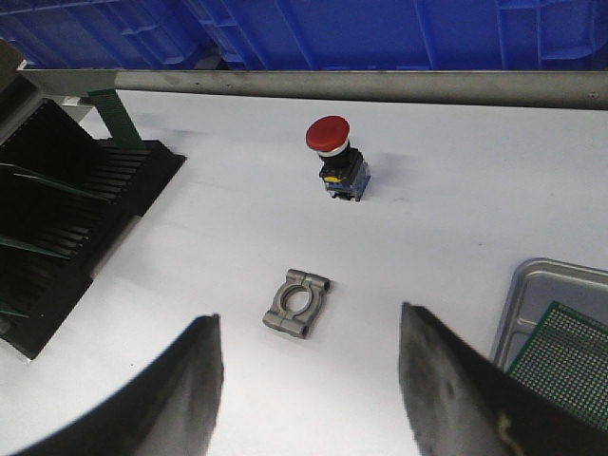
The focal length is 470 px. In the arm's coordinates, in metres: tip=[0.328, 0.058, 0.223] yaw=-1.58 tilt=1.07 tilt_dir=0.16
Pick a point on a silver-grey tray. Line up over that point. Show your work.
Silver-grey tray: pixel (543, 280)
Going straight down, the gripper lands: below the picture
Gap right in the picture: about 0.105 m
Gap up in the picture: about 0.123 m
Picture right, in the arm's axes = (cos(yaw), sin(yaw)) = (cos(-1.58), sin(-1.58)) = (-0.009, -1.000)
Picture up, in the arm's axes = (-sin(yaw), cos(yaw)) = (1.000, -0.009)
Move = gap right * picture right + gap up * picture up = 0.105 * (-0.009, -1.000) + 0.123 * (1.000, -0.009) = (0.122, -0.106) m
Target = tip + move = (0.328, 0.058) + (0.122, -0.106) = (0.450, -0.048) m
Distance to move = sqrt(0.122^2 + (-0.106)^2) = 0.162 m
Lined up to begin with (within 0.02 m)? 0.162 >= 0.02, so no
